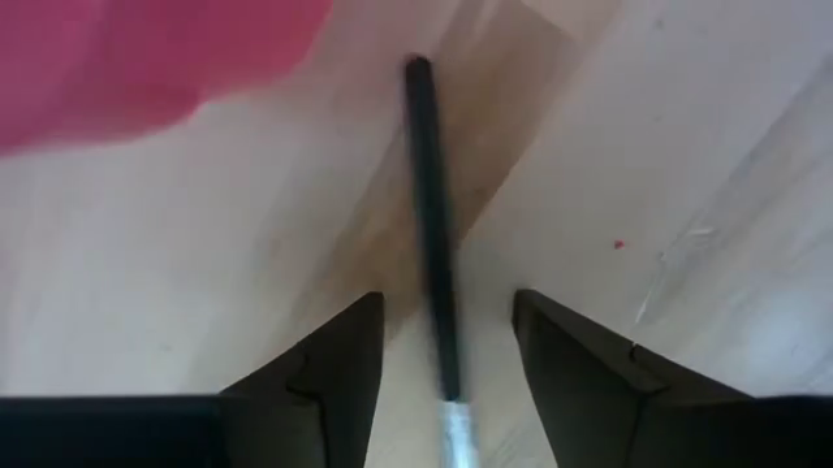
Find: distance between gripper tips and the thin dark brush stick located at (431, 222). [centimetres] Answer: Approx. 2.9 centimetres
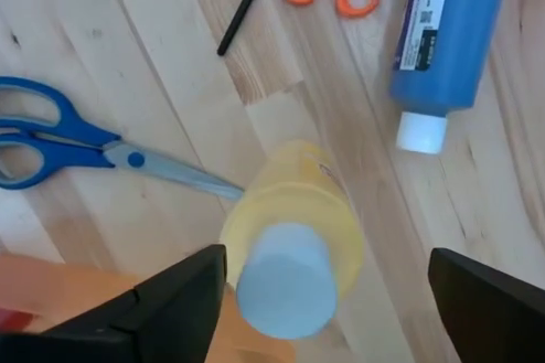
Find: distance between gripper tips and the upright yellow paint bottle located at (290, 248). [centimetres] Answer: Approx. 1.8 centimetres
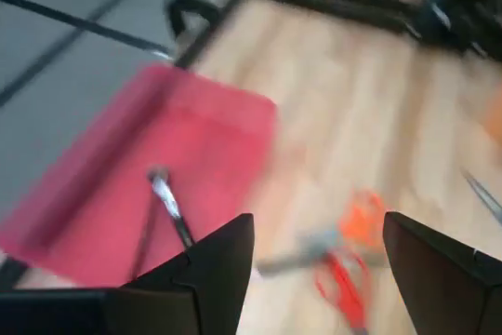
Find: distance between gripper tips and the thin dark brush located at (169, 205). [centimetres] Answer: Approx. 28.8 centimetres
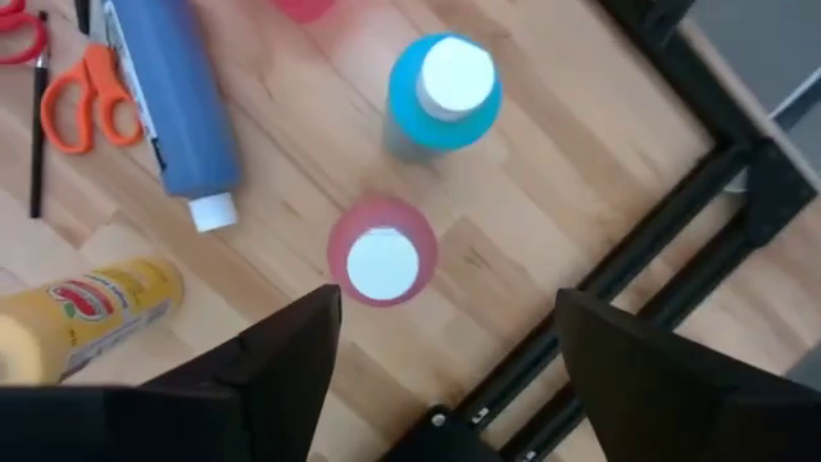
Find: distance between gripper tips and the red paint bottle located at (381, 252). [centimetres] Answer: Approx. 5.1 centimetres
